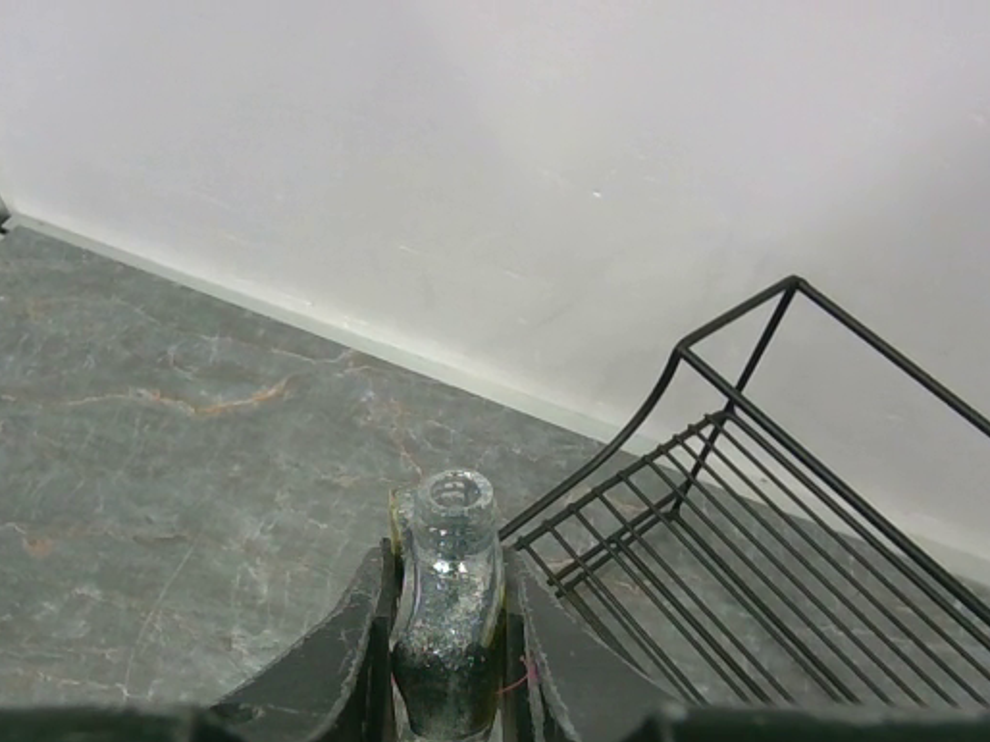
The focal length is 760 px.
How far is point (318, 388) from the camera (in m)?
0.631
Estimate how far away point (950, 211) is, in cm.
39.8
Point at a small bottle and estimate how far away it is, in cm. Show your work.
Pixel: (443, 521)
Edges: (398, 613), (499, 612)
Apparent size = sqrt((499 - 398)**2 + (613 - 612)**2) = 101 px
Actual size ~ 1.6 cm
Depth = focal length * actual size / apparent size = 760 * 1.6 / 101 = 12.0 cm
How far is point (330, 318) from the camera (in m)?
0.669
